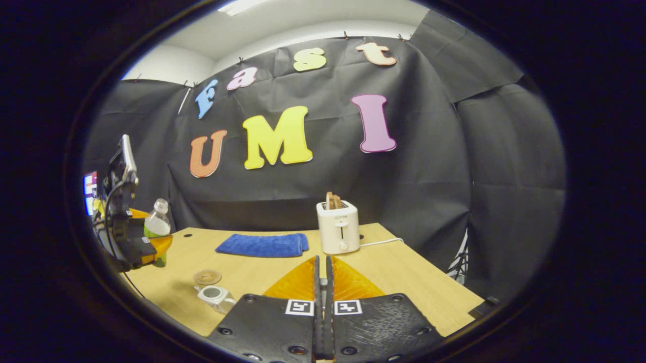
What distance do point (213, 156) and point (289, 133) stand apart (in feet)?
1.62

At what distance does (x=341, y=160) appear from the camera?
68.7 centimetres

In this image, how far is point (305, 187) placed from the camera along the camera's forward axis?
74.0cm

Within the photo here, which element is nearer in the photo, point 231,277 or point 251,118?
point 231,277

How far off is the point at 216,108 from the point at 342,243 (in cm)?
114.6

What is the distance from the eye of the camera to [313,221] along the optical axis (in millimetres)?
778

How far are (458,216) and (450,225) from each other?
0.201 ft

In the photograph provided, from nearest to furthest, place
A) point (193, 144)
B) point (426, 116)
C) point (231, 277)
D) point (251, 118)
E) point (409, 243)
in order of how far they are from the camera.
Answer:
1. point (231, 277)
2. point (426, 116)
3. point (409, 243)
4. point (251, 118)
5. point (193, 144)

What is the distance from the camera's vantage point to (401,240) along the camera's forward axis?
54.0cm

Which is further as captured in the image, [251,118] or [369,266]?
[251,118]

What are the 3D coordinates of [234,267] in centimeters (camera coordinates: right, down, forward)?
(-27.2, 25.6, 43.4)

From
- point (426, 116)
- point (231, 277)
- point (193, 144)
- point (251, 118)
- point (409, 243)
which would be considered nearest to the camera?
point (231, 277)

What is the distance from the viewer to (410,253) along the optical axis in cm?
42.1

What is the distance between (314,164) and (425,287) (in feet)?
2.15

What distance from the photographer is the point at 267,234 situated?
2.551 ft

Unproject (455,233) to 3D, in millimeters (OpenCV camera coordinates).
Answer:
(637, 194, 571)

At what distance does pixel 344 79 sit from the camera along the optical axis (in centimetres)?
63.0

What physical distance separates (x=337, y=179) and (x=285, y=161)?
10.12 inches

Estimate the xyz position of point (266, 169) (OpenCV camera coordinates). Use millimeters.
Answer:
(-258, -153, 766)

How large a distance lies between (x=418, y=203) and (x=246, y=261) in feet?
2.38

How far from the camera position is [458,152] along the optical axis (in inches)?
20.29

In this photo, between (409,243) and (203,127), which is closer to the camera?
(409,243)

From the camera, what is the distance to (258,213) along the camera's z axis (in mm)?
800
